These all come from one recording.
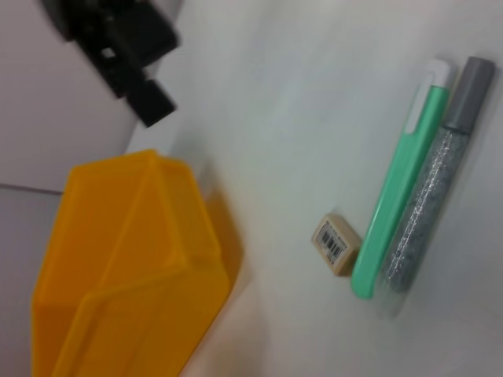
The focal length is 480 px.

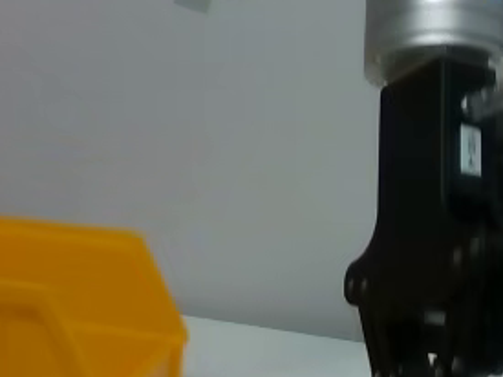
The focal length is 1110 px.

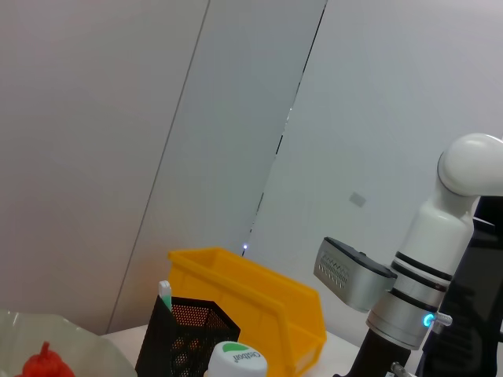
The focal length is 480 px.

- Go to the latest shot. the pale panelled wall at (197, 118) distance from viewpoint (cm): 70.7
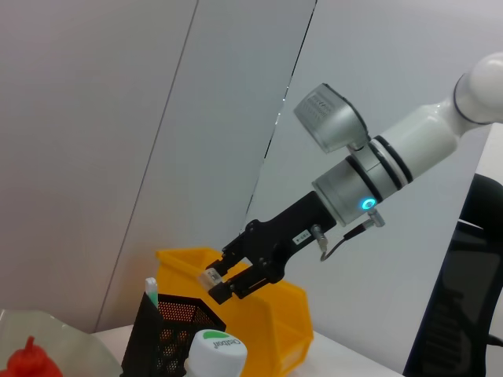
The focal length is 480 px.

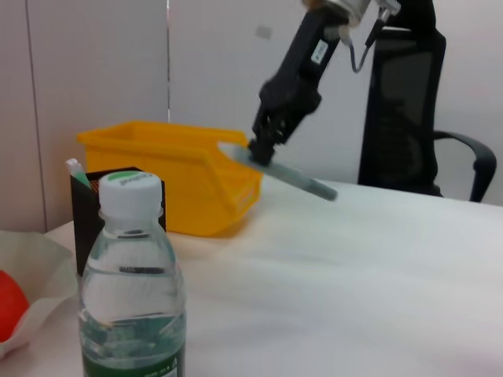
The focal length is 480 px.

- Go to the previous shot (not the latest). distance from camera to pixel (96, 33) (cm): 51.8
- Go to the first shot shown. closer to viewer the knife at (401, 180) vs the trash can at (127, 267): knife
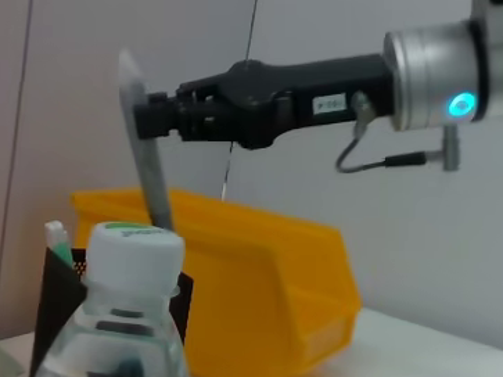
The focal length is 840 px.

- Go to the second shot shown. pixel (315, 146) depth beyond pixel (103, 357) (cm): 23.7
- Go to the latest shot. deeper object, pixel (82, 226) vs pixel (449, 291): pixel (449, 291)
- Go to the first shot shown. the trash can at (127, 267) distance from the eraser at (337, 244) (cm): 28.2
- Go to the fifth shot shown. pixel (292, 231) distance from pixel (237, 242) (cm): 8.6
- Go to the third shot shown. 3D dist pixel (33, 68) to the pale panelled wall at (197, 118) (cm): 28.7
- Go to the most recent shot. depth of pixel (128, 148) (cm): 83.1
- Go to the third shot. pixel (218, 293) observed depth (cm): 62.6
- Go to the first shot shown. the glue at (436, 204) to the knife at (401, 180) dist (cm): 2.1
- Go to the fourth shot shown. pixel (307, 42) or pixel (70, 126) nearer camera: pixel (70, 126)
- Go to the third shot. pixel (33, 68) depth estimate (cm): 44.9
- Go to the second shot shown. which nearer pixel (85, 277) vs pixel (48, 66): pixel (85, 277)
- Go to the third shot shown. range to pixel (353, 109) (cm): 95.8
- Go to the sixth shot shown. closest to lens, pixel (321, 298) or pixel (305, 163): pixel (321, 298)
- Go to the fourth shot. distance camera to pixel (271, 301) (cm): 72.2
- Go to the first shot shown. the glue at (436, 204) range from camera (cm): 22.4
